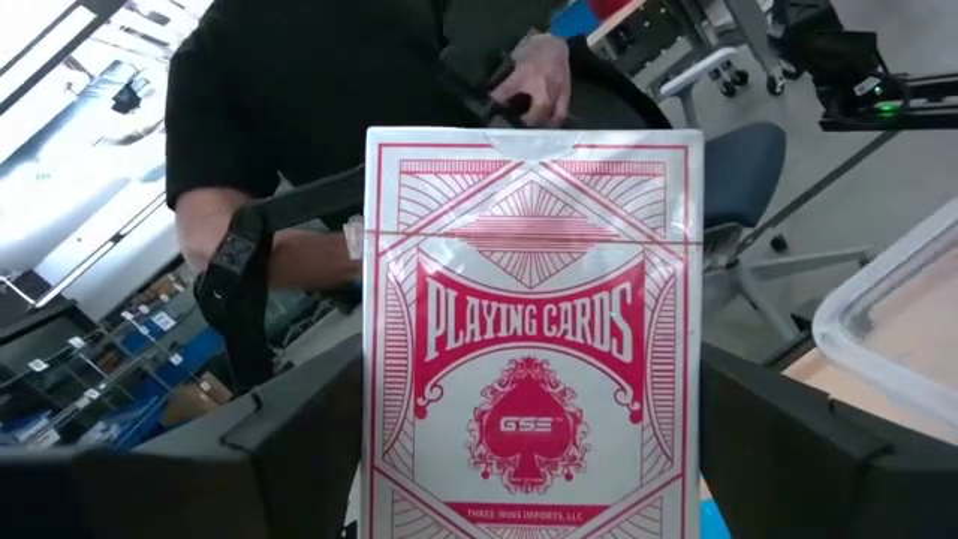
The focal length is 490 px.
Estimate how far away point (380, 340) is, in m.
0.09
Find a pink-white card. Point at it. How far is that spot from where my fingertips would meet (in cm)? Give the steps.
Where the fingertips would meet: at (526, 355), depth ≈ 10.9 cm
Pink-white card: at (533, 246), depth ≈ 9.1 cm
Forward = object depth - fingertip depth = 9.1 - 10.9 = -1.8 cm
Right of the fingertips ≈ 0.0 cm
Down from the fingertips ≈ -2.3 cm
Distance = √(forward² + right² + down²) = √((-1.8)² + 0.0² + (-2.3)²) = 2.9 cm
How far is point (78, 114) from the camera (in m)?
3.92
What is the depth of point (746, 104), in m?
3.15
